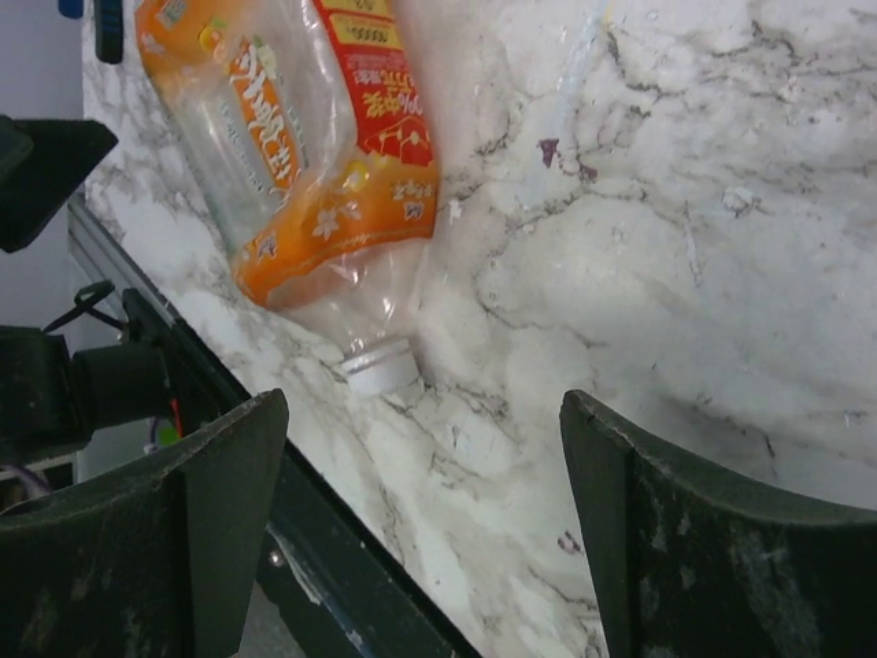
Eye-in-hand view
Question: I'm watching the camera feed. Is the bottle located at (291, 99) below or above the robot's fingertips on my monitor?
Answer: above

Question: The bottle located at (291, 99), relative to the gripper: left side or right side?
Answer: left

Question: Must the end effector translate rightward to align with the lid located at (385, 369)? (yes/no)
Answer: no

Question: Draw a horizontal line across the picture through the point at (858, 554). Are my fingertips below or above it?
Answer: above

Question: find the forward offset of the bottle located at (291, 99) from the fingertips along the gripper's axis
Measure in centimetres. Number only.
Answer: 11.6

